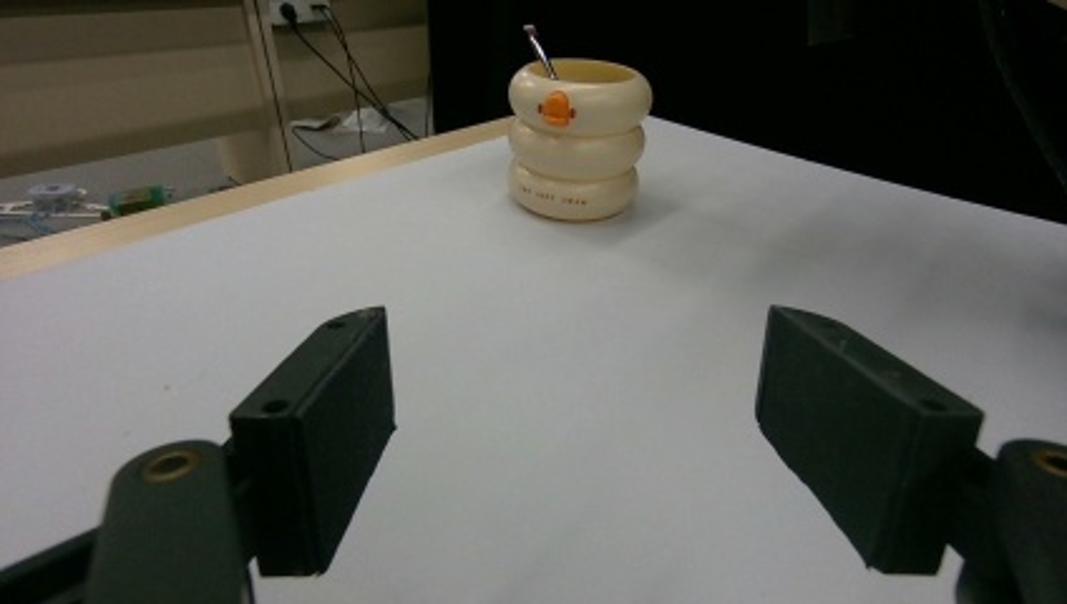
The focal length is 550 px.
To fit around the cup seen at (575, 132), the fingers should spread 9.6cm.
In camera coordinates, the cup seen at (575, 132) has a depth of 36.8cm.
